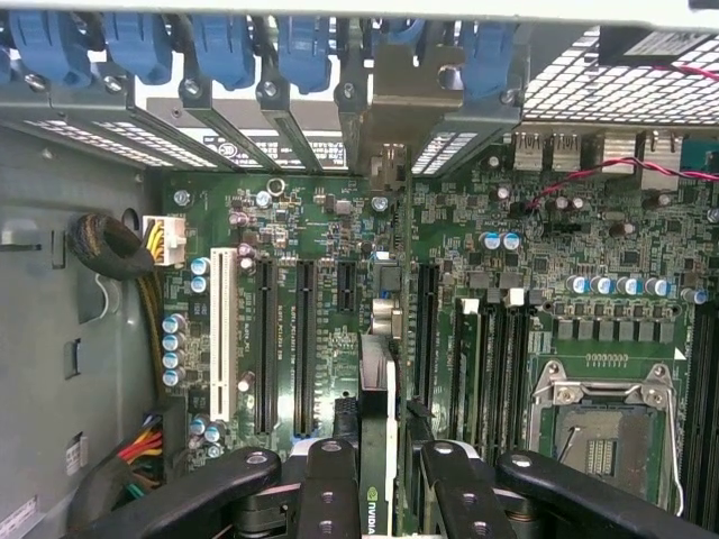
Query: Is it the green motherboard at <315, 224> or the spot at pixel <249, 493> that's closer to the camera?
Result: the spot at pixel <249, 493>
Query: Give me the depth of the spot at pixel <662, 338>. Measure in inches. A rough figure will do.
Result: approx. 9 in
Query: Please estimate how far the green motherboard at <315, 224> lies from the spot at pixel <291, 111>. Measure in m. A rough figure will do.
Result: approx. 0.11 m
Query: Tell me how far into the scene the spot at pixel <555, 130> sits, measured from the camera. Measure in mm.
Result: approx. 197 mm
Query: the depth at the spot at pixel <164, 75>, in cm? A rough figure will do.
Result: approx. 11 cm
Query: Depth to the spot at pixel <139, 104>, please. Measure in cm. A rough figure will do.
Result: approx. 12 cm
